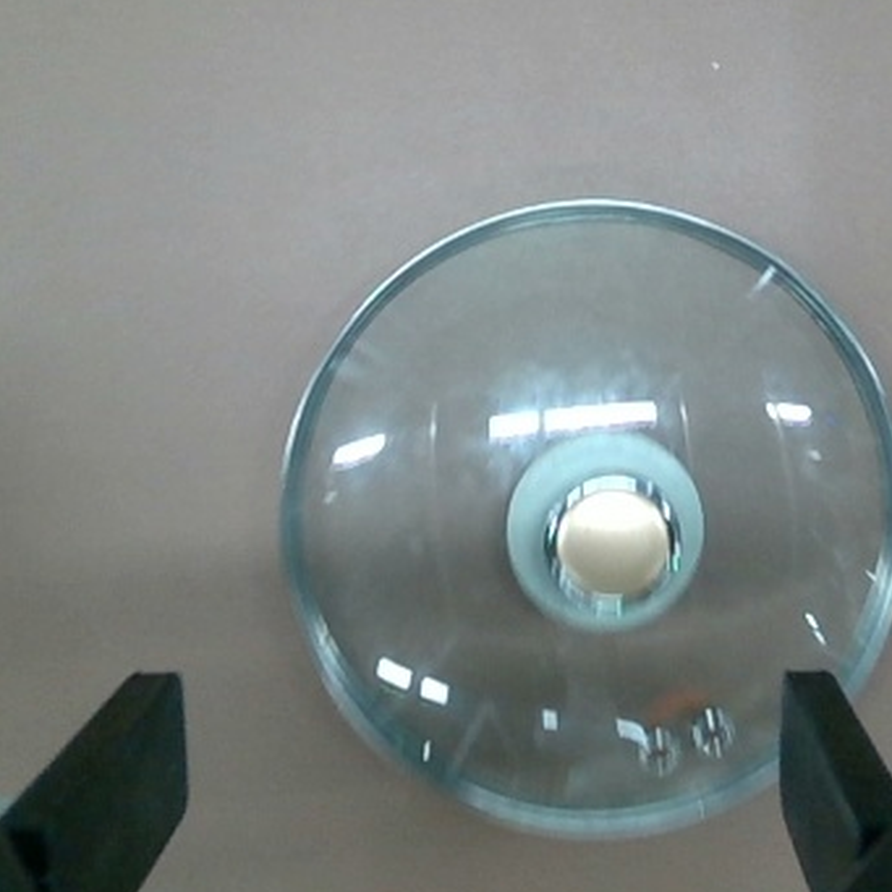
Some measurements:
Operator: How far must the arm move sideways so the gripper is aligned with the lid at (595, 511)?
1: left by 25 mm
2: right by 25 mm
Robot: 2
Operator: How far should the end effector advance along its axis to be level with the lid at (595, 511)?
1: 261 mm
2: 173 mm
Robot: 2
